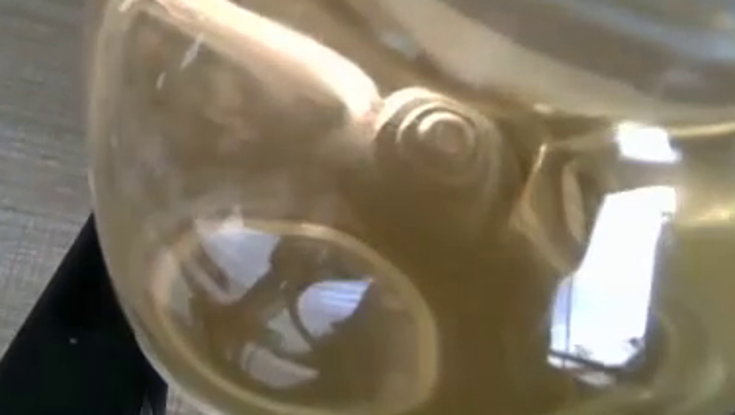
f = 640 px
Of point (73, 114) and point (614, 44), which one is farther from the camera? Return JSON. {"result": "point (614, 44)"}
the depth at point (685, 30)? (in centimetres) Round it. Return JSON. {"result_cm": 22}
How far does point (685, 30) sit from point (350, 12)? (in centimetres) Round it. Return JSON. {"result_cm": 12}
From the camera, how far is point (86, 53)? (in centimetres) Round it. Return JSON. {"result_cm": 17}
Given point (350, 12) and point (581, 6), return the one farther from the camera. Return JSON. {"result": "point (581, 6)"}
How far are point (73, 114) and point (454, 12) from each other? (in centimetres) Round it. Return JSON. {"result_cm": 12}
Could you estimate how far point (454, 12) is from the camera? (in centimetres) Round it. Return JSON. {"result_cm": 19}
